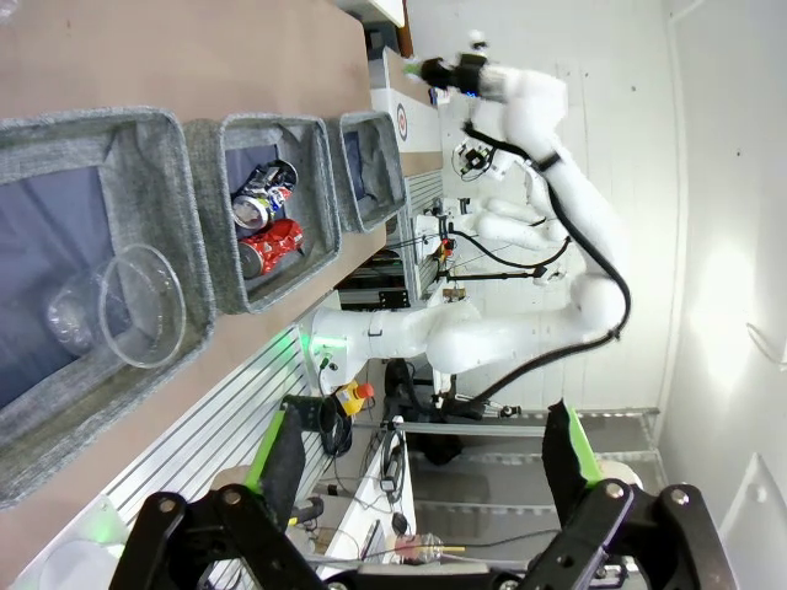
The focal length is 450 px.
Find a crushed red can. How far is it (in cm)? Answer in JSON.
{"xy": [261, 251], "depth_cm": 53.4}
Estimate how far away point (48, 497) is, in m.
0.27
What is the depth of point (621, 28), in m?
2.96
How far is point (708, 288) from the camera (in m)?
2.80
